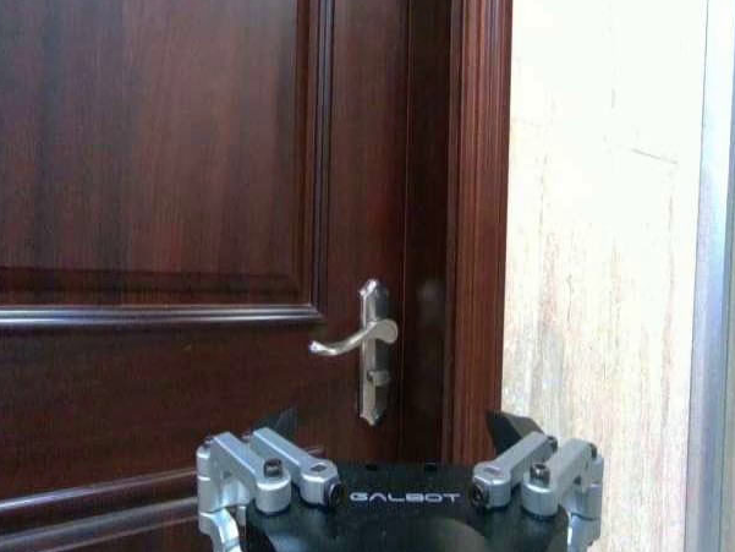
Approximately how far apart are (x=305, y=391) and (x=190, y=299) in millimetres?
160

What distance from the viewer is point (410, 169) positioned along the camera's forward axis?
55.0cm

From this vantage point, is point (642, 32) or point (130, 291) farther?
point (642, 32)

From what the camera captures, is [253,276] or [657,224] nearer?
[253,276]

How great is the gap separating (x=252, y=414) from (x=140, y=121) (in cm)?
27.3

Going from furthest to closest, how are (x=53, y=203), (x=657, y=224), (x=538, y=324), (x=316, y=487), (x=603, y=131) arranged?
(x=657, y=224)
(x=603, y=131)
(x=538, y=324)
(x=53, y=203)
(x=316, y=487)

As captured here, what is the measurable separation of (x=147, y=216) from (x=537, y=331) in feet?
1.627

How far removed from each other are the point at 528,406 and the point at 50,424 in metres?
0.555

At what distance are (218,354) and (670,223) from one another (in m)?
0.750

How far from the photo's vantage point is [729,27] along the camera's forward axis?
2.306 ft

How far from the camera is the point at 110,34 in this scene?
41.4 centimetres

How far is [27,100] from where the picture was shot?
0.386 metres

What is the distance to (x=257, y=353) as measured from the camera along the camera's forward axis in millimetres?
476

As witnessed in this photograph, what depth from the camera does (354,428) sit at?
20.88 inches

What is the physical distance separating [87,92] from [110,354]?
0.201 m

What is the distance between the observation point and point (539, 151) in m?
0.540

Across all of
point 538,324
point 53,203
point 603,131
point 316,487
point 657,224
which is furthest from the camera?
point 657,224

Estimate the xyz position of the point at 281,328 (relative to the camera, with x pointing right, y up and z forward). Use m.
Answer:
(-0.104, -0.048, 0.488)

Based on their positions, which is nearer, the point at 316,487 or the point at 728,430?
the point at 316,487

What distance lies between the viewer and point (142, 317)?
42.5 cm

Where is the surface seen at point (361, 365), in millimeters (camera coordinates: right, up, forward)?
(-7, -89, 528)

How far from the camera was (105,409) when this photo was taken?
1.348 feet

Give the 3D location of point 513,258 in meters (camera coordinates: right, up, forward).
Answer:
(0.193, 0.017, 0.520)
